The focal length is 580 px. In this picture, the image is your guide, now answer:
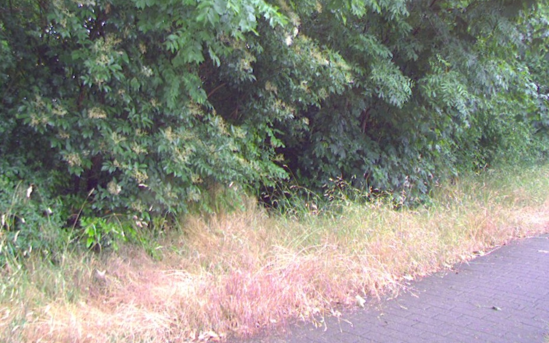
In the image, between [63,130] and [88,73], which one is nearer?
[88,73]

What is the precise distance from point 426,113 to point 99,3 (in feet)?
20.4

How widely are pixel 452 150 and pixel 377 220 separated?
5.51m

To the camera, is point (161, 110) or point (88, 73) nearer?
point (88, 73)

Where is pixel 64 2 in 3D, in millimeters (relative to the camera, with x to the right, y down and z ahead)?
(-1536, -1202, 4066)

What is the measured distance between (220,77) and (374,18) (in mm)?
2696

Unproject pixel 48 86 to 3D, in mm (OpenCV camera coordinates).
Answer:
(-1871, -675, 4615)

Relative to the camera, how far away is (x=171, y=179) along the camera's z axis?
5539mm

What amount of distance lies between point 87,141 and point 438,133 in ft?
23.1

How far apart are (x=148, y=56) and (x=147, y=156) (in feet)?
3.12

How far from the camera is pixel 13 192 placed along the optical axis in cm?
430

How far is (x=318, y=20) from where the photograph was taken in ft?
23.5

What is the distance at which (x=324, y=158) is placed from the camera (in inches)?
344

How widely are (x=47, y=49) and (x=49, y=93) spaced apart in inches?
14.0

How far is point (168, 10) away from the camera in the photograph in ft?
14.1

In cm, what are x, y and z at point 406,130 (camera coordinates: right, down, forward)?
(199, -61, 949)

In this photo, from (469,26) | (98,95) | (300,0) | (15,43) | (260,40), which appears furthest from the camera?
(469,26)

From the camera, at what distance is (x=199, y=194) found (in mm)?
5240

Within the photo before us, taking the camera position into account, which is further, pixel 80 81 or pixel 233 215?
pixel 233 215

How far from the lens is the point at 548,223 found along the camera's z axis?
9.53 m

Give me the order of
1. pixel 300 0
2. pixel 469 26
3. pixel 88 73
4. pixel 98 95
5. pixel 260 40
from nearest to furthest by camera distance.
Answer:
pixel 88 73, pixel 98 95, pixel 300 0, pixel 260 40, pixel 469 26

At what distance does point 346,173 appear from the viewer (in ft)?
29.2

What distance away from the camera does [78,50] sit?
4246 mm
